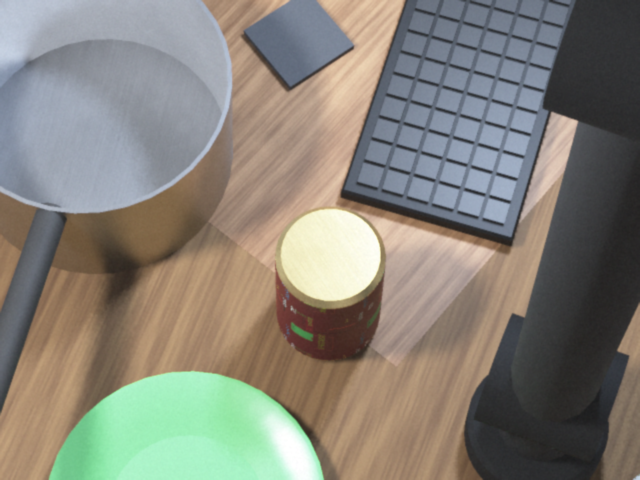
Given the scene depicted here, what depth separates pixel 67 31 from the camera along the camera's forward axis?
1.476 m

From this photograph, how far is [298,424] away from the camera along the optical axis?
53.47 inches

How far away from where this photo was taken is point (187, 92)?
147.7 centimetres

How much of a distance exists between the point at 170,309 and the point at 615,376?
340mm

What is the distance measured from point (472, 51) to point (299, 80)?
132 millimetres

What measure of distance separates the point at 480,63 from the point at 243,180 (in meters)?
0.198

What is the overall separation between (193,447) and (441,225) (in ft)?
0.801

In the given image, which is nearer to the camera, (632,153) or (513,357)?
(632,153)

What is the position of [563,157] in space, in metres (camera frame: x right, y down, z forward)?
(0.181, -0.061, 1.464)

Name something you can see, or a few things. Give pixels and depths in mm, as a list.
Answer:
- tile (298, 40): 1493 mm

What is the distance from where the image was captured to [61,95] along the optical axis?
4.839 ft

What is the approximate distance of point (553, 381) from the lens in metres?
1.151

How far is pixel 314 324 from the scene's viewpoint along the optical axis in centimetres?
133.2

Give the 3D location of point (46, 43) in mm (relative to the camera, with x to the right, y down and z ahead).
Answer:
(-205, -147, 1479)

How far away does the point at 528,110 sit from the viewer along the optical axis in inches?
57.57

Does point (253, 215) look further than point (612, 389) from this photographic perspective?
Yes

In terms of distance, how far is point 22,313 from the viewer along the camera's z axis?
1273 millimetres
